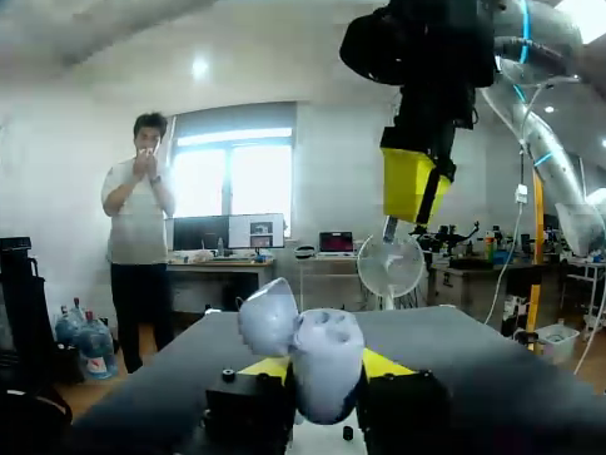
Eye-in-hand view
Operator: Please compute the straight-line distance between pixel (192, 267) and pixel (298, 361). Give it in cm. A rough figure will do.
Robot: 231 centimetres
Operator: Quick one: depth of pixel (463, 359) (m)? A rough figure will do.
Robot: 0.33 metres
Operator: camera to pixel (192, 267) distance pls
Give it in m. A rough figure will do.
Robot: 2.15 metres
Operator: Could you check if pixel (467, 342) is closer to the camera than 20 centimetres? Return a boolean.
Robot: false
